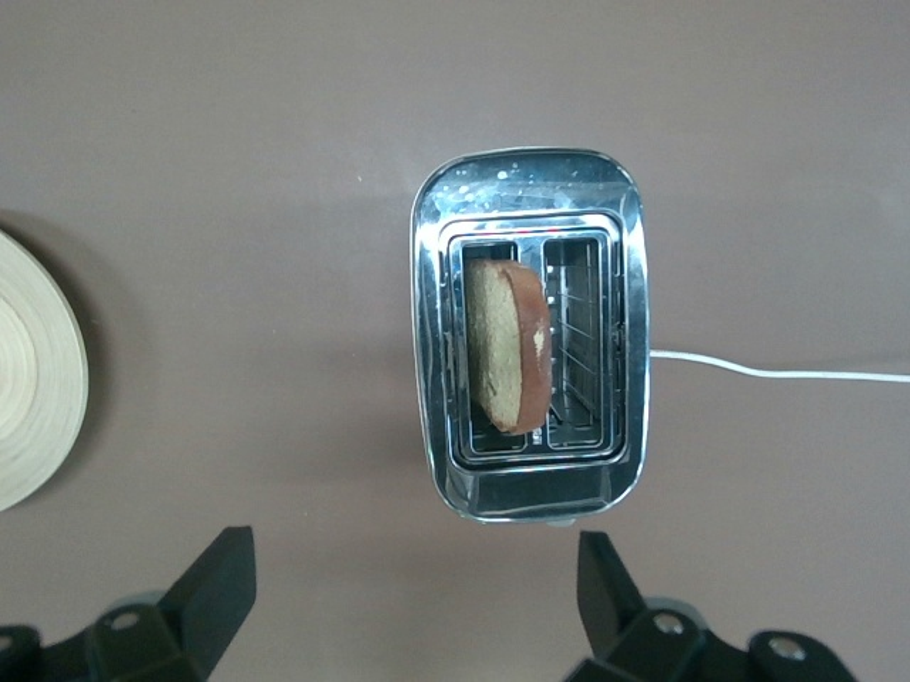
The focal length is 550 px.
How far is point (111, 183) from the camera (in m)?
0.51
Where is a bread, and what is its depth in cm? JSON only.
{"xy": [508, 343], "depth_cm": 33.0}
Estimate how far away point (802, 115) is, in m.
0.52
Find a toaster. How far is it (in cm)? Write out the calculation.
Pixel: (528, 172)
Opposite edges: (522, 148), (540, 521)
Span in the image = sqrt((540 - 522)**2 + (521 - 148)**2) = 373 px
Real span ~ 25.1 cm
Distance = focal length * real span / span in the image = 550 * 25.1 / 373 = 37.0 cm
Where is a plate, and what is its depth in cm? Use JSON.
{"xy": [29, 377], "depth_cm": 52.3}
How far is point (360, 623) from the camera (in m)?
0.58
